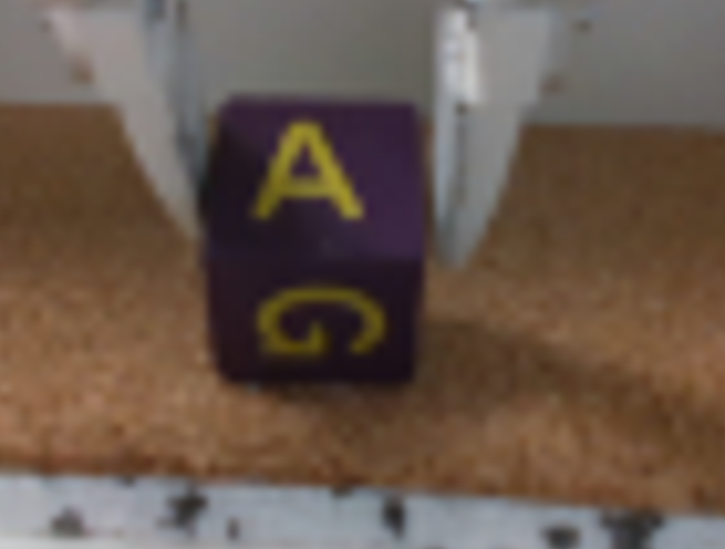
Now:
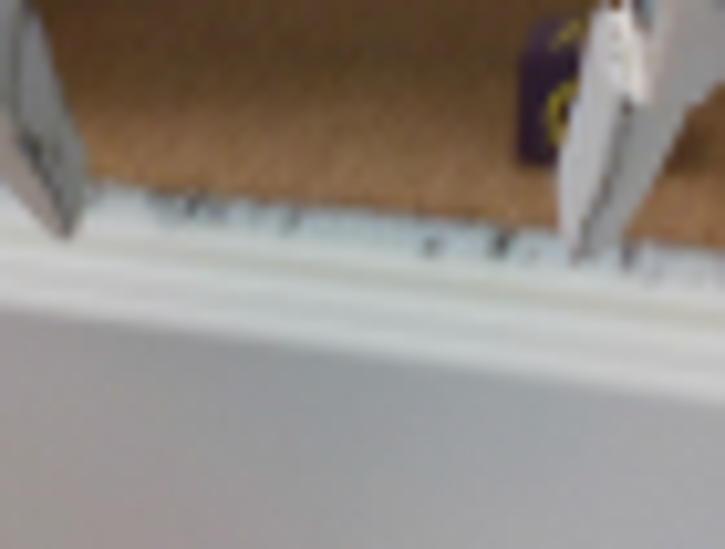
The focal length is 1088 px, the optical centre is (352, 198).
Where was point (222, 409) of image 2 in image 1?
out of view
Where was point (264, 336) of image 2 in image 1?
out of view
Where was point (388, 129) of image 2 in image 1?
[20, 325]
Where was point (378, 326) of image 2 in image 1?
out of view
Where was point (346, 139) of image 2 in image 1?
out of view
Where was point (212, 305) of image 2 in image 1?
out of view
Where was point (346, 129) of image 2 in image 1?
out of view
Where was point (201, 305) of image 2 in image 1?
out of view
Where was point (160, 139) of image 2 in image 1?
out of view
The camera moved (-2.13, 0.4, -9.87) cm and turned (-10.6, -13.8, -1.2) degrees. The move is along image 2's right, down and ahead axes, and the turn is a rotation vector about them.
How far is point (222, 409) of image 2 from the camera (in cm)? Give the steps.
In image 1: out of view, so can't triangulate
Depth ≈ 25.0 cm
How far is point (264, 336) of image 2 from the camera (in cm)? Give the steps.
In image 1: out of view, so can't triangulate
Depth ≈ 24.1 cm
